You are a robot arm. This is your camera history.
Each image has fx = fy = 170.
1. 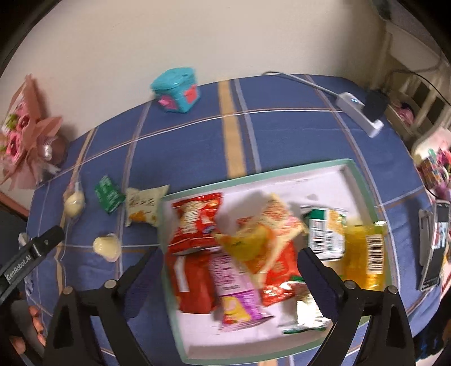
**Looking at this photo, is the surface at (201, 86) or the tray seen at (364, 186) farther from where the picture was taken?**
The surface at (201, 86)

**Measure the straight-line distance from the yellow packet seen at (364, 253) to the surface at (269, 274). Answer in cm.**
Approximately 11.9 centimeters

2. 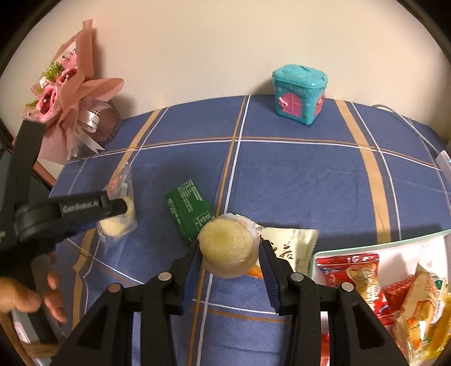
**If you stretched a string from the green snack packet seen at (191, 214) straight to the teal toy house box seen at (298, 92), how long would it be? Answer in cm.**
Approximately 22.7 centimeters

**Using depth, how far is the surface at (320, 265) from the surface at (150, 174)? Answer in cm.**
Approximately 26.6 centimeters

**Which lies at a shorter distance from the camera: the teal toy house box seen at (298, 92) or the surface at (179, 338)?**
The surface at (179, 338)

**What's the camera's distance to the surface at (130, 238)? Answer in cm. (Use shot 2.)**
Approximately 20.9 centimeters

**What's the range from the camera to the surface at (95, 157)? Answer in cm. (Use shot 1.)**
Approximately 33.6 centimeters

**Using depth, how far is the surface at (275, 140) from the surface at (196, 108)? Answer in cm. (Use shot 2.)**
Approximately 19.9 centimeters

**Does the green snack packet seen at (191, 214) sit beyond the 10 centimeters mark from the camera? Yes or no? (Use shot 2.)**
Yes

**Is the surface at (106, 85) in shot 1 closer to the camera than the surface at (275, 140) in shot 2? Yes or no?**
No

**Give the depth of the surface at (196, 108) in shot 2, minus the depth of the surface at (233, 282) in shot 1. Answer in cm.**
17.0 centimeters

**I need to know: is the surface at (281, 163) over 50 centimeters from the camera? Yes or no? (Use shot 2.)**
No

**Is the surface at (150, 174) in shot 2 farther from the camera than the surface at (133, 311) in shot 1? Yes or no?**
Yes

